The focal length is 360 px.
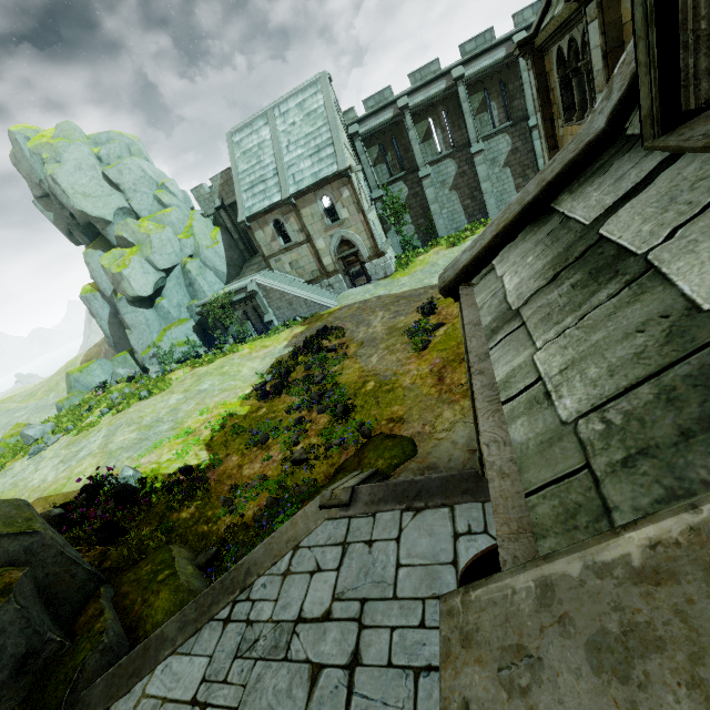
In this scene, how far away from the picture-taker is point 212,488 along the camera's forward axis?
37.9 feet

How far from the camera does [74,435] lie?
19.3 metres

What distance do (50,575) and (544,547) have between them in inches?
415

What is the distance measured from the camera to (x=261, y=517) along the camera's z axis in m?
9.64

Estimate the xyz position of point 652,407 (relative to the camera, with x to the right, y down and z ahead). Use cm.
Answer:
(120, 21, 143)

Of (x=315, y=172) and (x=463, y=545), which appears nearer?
(x=463, y=545)

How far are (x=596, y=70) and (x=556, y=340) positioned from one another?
24.8 ft

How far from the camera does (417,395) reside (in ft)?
38.0

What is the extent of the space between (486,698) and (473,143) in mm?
28878

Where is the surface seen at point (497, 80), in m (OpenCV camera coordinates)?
(9.10, -17.52, 22.66)

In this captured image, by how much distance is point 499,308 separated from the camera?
10.5 ft

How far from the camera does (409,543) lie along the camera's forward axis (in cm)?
606

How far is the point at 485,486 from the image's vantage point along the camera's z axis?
250 inches

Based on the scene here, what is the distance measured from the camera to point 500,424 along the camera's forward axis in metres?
2.13

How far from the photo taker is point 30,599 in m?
6.80

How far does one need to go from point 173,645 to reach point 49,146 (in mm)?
35987

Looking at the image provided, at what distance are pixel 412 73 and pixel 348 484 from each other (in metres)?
30.1

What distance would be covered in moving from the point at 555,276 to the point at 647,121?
1396 millimetres

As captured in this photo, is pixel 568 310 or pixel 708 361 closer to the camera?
pixel 708 361

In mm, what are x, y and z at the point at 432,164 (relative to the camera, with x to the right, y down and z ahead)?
(5569, -13742, 25641)

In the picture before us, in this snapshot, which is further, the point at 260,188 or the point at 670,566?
the point at 260,188

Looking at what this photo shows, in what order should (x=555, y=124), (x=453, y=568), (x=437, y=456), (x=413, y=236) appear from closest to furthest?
(x=453, y=568) < (x=437, y=456) < (x=555, y=124) < (x=413, y=236)

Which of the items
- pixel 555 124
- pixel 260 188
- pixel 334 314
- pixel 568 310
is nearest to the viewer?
pixel 568 310
